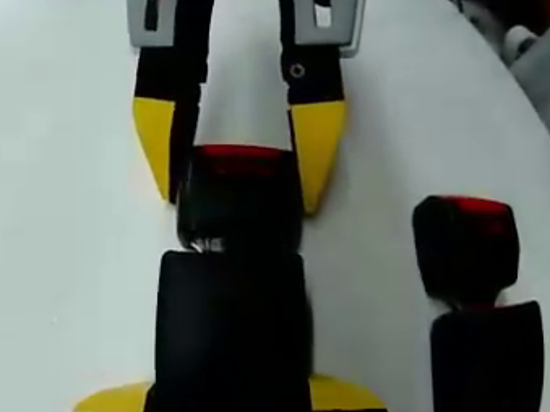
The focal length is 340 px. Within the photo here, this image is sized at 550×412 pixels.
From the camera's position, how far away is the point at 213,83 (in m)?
0.201

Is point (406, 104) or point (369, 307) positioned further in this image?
point (406, 104)

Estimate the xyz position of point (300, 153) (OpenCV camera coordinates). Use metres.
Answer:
(0.010, -0.020, 0.133)

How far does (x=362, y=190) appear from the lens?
171 mm

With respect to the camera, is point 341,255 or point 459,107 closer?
point 341,255

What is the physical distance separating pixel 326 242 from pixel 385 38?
0.193 m

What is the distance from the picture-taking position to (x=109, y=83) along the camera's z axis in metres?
0.197

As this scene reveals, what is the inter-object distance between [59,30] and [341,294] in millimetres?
309

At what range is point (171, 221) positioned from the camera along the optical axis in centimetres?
15.3

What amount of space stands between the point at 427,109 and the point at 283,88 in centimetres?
9.8

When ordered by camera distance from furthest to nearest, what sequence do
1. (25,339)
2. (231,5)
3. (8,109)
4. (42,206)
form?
1. (231,5)
2. (8,109)
3. (42,206)
4. (25,339)

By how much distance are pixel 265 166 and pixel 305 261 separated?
0.149 feet

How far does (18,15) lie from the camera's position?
257 millimetres

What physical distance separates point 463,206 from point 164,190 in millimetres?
134

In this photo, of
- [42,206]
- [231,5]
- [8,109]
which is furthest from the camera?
[231,5]

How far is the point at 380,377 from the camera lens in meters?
0.127

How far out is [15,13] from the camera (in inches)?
10.24

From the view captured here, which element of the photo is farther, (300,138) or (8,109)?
(8,109)

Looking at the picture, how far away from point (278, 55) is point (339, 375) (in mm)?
196

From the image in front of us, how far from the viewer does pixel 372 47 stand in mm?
238

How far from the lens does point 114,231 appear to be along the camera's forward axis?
5.80 inches

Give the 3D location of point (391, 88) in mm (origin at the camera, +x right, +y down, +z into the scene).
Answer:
(81, -79, 215)

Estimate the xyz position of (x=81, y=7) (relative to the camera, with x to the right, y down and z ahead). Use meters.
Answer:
(-0.181, -0.199, 0.256)
